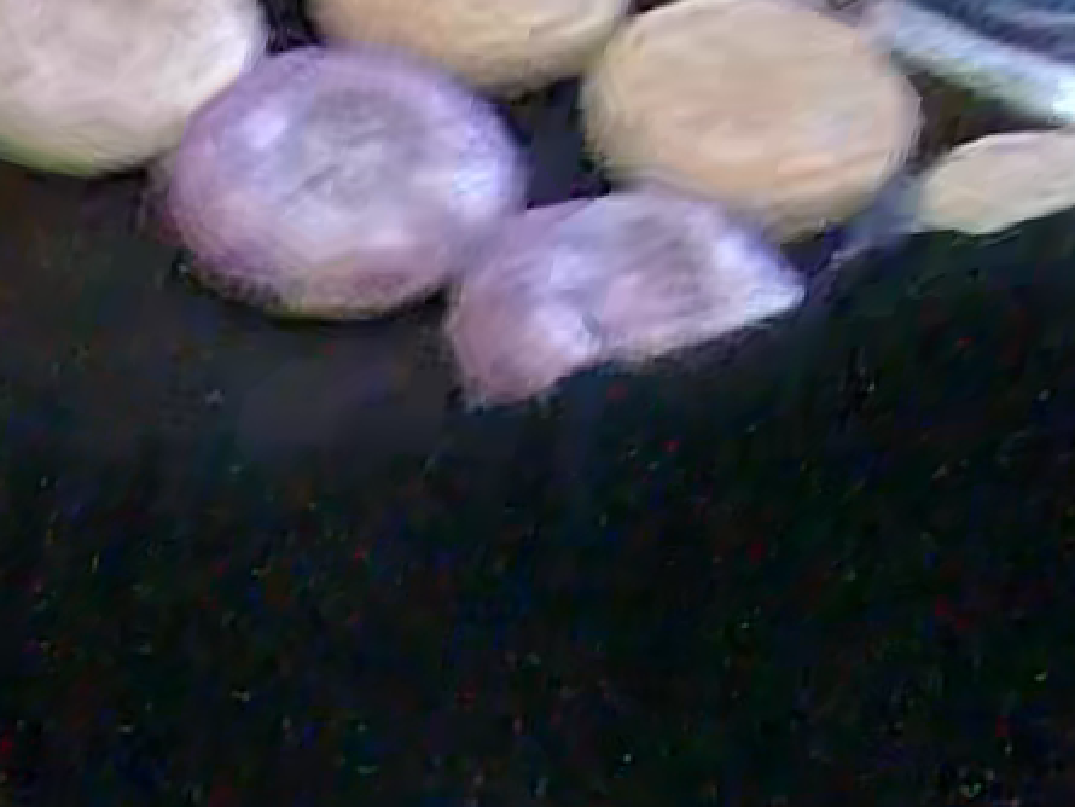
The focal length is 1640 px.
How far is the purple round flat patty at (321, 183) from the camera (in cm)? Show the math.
Edges: (159, 183), (527, 183)
Actual size: about 11.7 cm
Size in the image = 527 - 159 = 368 px
Distance from the camera = focal length * actual size / size in the image = 1640 * 11.7 / 368 = 52.1 cm
